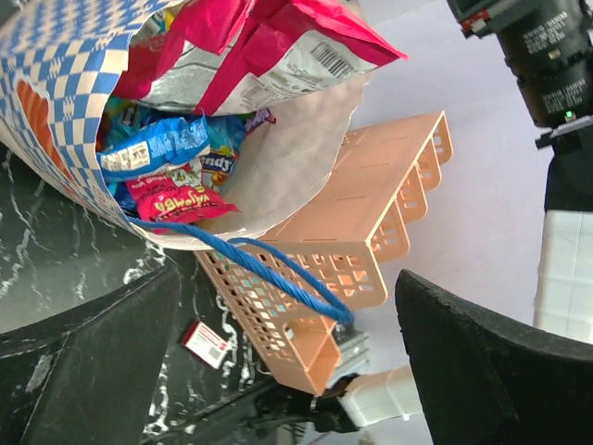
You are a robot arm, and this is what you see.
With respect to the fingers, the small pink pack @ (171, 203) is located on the left.
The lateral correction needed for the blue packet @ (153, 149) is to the left.
